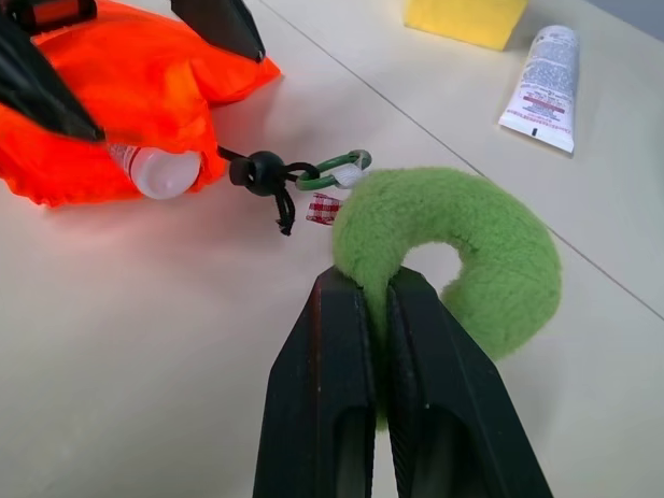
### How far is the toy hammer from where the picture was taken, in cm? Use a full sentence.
No toy hammer in view, so I can't say.

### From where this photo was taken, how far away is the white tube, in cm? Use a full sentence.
The scene depth at the white tube is 19.4 cm.

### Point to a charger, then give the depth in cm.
I don't see the charger anywhere in the frame.

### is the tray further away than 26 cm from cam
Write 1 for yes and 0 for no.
I can't spot any tray.

